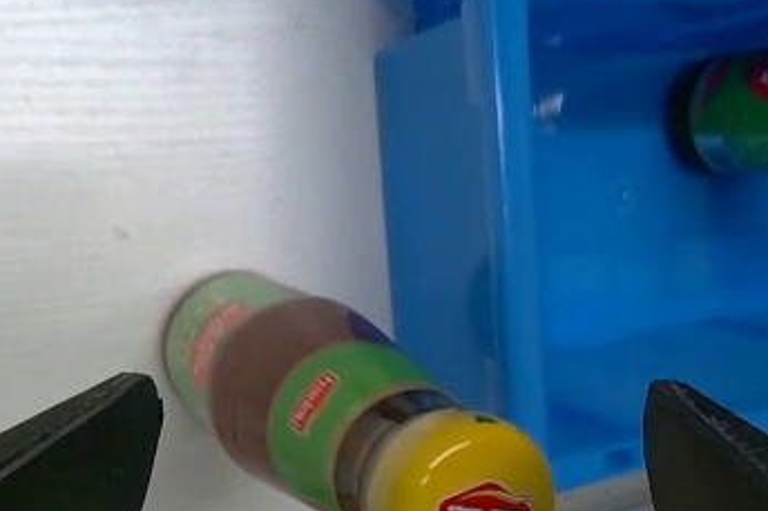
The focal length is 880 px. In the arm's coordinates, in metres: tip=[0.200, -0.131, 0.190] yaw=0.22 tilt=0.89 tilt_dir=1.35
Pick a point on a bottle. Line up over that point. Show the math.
Bottle: at (315, 407)
Going straight down, the gripper lands at: (272, 340)
Offset right in the picture: about 0.000 m
Offset up in the picture: about -0.010 m
Picture right, in the arm's axes = (cos(yaw), sin(yaw)) = (cos(0.22), sin(0.22)) = (0.976, 0.218)
Picture up, in the arm's axes = (-sin(yaw), cos(yaw)) = (-0.218, 0.976)
Move = offset right * picture right + offset up * picture up = 0.000 * (0.976, 0.218) + (-0.010) * (-0.218, 0.976) = (0.002, -0.010) m
New position = tip + move = (0.200, -0.131) + (0.002, -0.010) = (0.202, -0.141) m
Distance to move = sqrt(0.002^2 + (-0.010)^2) = 0.010 m
Lined up already (within 0.02 m)? 0.010 < 0.02, so yes
